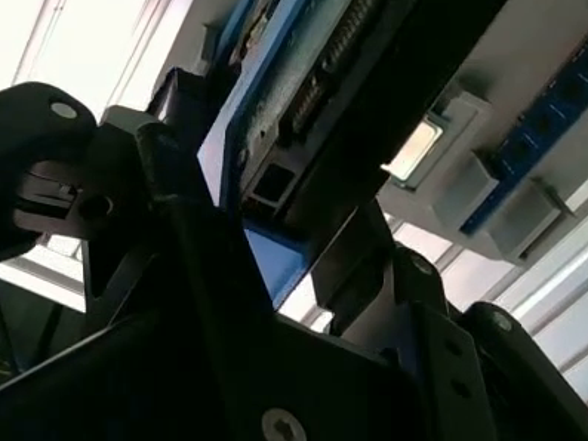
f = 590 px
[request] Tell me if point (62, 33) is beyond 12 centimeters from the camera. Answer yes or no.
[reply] Yes.
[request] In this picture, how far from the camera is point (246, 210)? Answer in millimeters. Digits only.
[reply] 117
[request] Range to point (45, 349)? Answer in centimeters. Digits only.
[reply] 130.4
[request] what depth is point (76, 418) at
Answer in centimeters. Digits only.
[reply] 6.3
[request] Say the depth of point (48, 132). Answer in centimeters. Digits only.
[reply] 9.2
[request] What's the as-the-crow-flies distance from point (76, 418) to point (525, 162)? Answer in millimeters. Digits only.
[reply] 244
